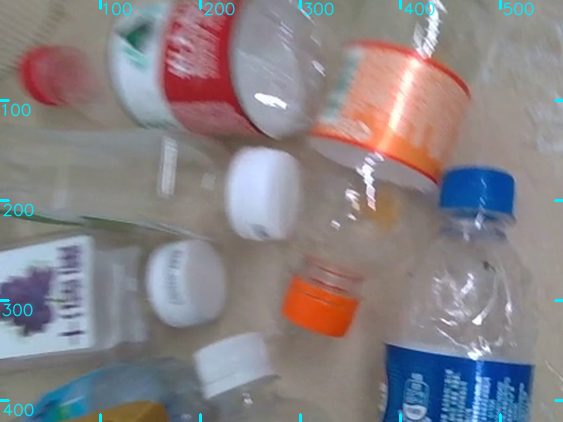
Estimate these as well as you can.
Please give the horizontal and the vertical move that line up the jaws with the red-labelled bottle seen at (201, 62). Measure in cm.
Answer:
Left: 6.6 centimetres, up: 4.2 centimetres.
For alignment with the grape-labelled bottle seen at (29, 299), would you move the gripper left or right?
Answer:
Left.
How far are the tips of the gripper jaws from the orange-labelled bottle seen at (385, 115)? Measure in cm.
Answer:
12.3 centimetres.
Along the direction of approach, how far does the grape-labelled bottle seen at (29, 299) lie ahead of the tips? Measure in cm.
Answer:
13.5 centimetres.
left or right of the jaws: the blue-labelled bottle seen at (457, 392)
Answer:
Right.
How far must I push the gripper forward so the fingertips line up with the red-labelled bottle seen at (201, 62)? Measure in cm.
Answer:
14.7 centimetres.
